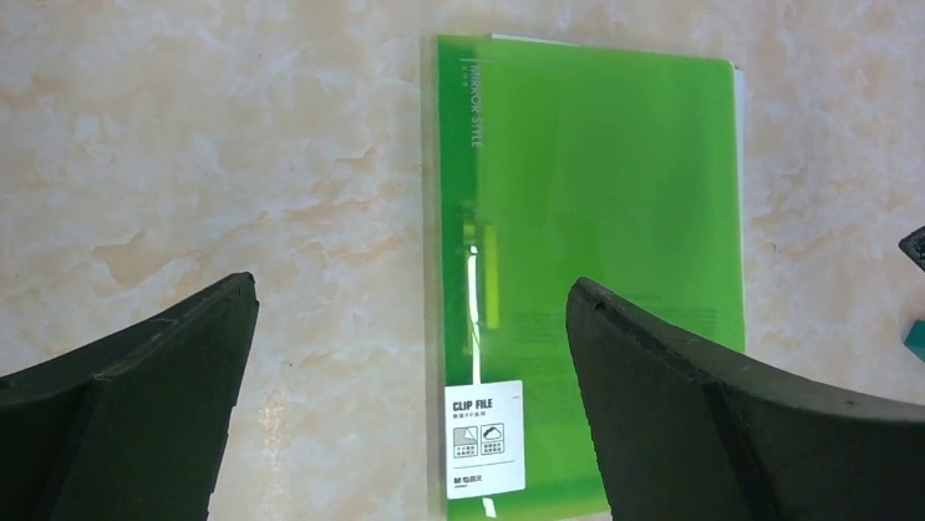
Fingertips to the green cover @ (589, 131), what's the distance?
Approximately 27.9 cm.

